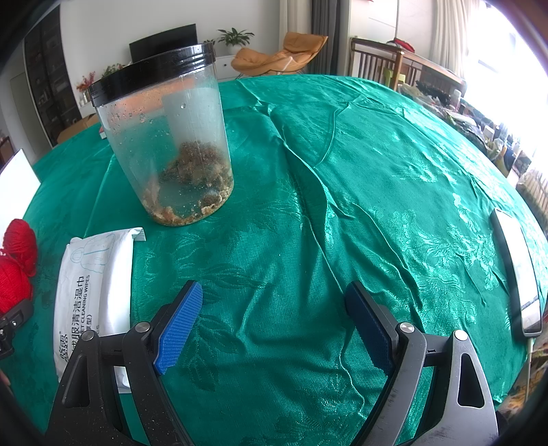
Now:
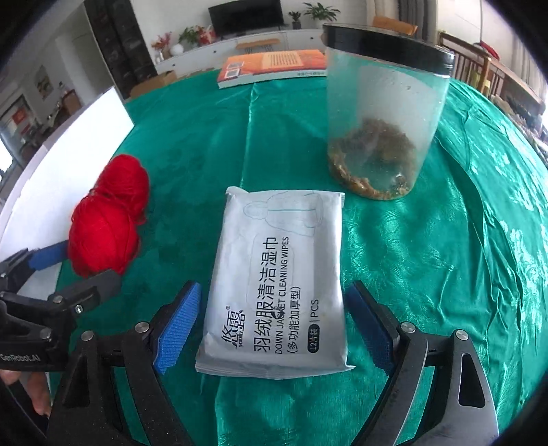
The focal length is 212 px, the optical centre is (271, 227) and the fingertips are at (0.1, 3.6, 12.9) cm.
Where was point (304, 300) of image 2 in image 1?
[93, 325]
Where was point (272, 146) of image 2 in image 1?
[114, 193]
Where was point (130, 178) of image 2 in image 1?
[19, 239]
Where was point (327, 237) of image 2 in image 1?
[108, 272]
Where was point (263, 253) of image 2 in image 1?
[76, 289]
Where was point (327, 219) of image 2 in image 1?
[113, 256]
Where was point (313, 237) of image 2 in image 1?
[103, 273]
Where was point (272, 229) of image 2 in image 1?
[82, 269]
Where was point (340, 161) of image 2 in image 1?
[147, 197]
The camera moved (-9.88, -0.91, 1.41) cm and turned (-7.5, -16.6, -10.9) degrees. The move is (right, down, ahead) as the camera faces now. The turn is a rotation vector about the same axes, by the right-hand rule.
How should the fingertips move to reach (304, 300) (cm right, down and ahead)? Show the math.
Same point in image 1: (93, 325)
Lens distortion: too large to triangulate
Estimated depth ~ 9.9 cm
Right of the camera ~ 1.7 cm
Down from the camera ~ 3.6 cm
From the fingertips = (right, down, depth) - fingertips = (1.7, 3.6, 9.9) - (0.1, 3.6, 12.9) = (1.6, 0.0, -3.0) cm
Would closing now pinch that exact spot? maybe
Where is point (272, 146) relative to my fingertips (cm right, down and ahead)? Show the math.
Same point in image 1: (114, 193)
Lens distortion: too large to triangulate
Estimated depth ~ 19.1 cm
Right of the camera ~ 0.1 cm
Down from the camera ~ -7.7 cm
From the fingertips = (right, down, depth) - fingertips = (0.1, -7.7, 19.1) - (0.1, 3.6, 12.9) = (0.0, -11.3, 6.2) cm
Would closing now pinch that exact spot? no
